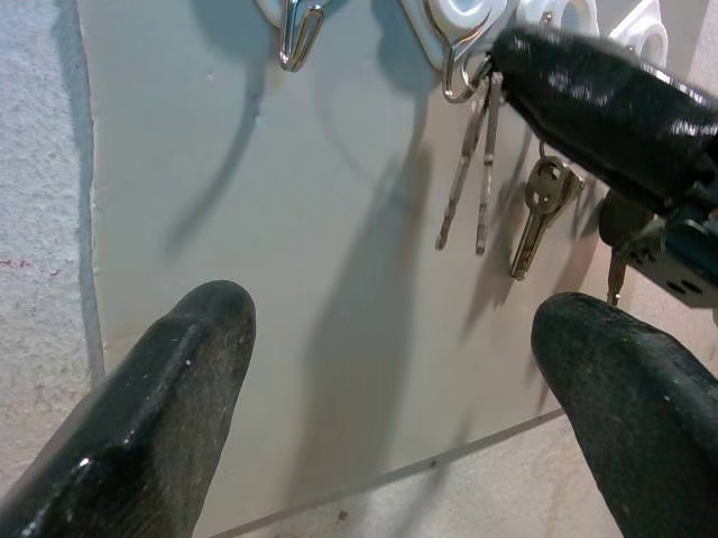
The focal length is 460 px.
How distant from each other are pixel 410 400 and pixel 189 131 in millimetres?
139

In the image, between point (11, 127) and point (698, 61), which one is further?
point (698, 61)

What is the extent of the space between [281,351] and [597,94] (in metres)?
0.127

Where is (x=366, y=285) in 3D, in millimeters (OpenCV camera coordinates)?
(0, 7, 169)

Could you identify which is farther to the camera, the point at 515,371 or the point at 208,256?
the point at 515,371

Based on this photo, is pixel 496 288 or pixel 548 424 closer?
pixel 496 288

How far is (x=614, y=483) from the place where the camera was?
0.074m

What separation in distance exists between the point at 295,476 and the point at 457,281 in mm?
102

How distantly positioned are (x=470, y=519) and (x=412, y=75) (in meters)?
0.232

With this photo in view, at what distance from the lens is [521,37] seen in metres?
0.139

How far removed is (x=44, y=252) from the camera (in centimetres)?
11.5

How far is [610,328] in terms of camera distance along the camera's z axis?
7.8 cm

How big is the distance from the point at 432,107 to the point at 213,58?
0.253 feet

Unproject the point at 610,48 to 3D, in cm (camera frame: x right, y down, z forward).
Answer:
(7.0, -6.3, 13.2)

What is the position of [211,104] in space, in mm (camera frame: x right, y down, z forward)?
(-43, -44, 123)

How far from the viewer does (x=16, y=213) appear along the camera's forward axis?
0.110m

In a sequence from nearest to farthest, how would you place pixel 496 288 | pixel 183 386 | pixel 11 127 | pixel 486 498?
pixel 183 386 → pixel 11 127 → pixel 496 288 → pixel 486 498

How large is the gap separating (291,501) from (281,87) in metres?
0.152

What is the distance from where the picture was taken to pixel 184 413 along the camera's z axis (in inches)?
2.55

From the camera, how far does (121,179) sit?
0.388 feet

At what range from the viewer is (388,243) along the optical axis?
0.555 feet

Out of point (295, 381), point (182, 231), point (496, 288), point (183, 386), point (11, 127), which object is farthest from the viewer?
point (496, 288)

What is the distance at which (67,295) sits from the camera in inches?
4.72
